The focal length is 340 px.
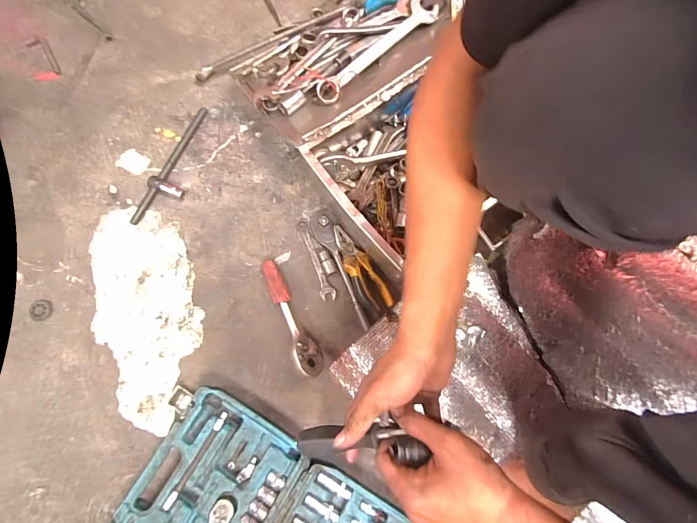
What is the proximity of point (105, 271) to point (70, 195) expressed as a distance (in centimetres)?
16.3

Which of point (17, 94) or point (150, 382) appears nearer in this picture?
point (150, 382)

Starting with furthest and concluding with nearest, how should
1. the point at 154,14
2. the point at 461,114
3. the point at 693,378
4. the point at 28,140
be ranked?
1. the point at 154,14
2. the point at 28,140
3. the point at 693,378
4. the point at 461,114

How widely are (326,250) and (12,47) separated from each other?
0.777m

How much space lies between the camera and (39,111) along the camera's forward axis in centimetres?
64.6

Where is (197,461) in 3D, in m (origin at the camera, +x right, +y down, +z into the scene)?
(-0.214, 0.283, 0.477)

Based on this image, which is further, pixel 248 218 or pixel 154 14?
pixel 154 14

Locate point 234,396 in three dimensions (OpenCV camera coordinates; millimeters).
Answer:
(-176, 208, 519)

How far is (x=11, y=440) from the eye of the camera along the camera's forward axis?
519mm

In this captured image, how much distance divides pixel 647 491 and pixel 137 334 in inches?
25.46

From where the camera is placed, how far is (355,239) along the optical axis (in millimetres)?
557

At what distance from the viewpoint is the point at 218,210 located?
0.595 m

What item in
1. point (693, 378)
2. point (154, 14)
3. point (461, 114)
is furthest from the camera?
point (154, 14)

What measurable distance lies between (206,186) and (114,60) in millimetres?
345

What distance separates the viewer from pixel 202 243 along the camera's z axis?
58.1 centimetres

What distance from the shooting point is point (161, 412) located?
1.711 ft

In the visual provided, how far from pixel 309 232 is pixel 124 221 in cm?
32.8

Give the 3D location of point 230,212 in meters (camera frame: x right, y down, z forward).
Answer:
(-0.207, -0.086, 0.591)

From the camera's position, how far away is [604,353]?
0.511 meters

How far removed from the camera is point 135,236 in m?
0.583

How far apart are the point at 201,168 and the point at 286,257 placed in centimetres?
23.3

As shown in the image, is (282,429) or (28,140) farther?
(28,140)

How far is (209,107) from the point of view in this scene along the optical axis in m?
0.637
